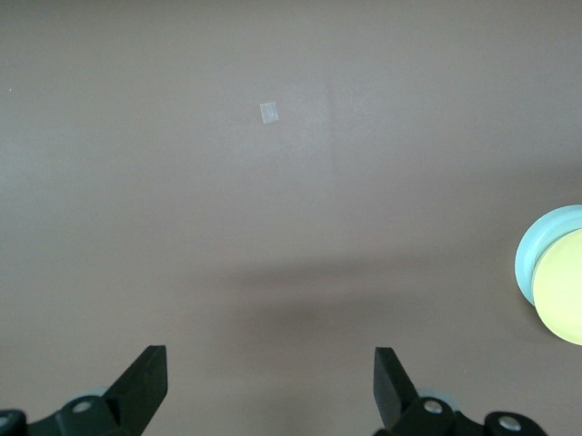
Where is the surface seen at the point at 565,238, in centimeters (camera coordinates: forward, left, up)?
(43.8, -34.0, -2.1)

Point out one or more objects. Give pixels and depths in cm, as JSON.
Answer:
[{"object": "yellow plate", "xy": [563, 296], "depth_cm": 44.7}, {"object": "green plate", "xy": [528, 255], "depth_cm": 52.6}]

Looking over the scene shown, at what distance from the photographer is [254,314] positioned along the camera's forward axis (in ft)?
1.92

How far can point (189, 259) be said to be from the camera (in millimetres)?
579

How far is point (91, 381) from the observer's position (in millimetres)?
616

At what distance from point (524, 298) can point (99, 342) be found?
71.3 cm

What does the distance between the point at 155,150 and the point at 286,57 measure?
251 millimetres

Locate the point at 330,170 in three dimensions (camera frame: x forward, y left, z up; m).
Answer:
(0.548, -0.057, 0.080)

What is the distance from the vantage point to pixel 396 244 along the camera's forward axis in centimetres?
55.8

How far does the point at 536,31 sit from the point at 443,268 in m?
0.37

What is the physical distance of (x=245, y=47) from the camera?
0.53 metres

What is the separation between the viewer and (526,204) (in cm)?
53.9

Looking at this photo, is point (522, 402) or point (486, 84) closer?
point (486, 84)

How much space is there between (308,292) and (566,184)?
43.0cm

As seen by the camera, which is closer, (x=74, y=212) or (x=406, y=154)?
(x=406, y=154)

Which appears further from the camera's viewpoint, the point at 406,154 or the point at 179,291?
the point at 179,291

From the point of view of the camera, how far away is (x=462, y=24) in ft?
1.67

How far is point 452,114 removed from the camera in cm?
52.8
